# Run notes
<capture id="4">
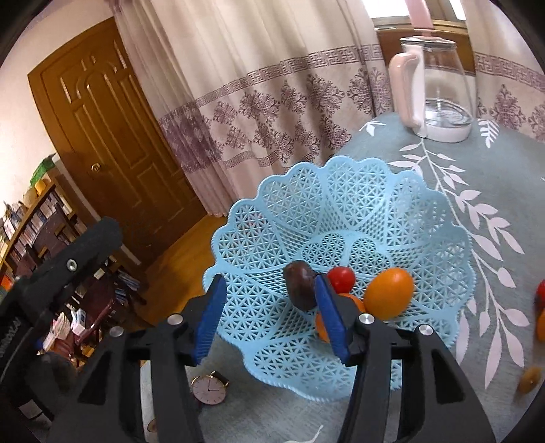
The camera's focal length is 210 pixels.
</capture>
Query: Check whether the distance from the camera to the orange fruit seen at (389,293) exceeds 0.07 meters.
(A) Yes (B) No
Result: A
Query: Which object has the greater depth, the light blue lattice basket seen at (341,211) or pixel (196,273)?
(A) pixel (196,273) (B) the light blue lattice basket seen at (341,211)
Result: A
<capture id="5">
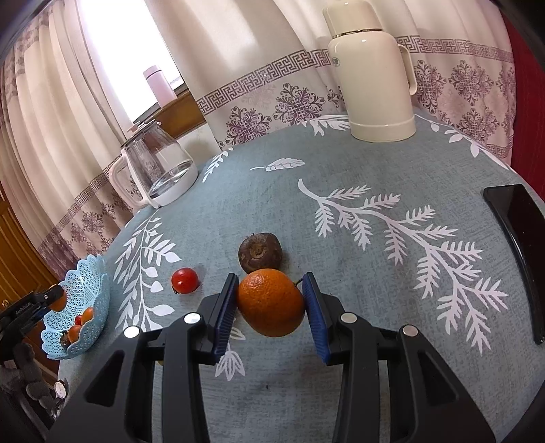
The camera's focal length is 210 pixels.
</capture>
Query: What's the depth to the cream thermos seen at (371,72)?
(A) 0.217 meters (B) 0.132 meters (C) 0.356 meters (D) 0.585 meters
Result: A
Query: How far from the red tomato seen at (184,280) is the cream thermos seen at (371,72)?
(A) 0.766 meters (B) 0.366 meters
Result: B
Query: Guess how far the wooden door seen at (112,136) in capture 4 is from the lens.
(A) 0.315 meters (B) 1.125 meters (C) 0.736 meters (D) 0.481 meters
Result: B
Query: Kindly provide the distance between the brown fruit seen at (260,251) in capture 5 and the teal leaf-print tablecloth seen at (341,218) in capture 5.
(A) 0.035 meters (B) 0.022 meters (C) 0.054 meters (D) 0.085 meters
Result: D
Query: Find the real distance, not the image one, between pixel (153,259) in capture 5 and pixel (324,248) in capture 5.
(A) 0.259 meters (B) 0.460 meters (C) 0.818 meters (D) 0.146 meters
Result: A
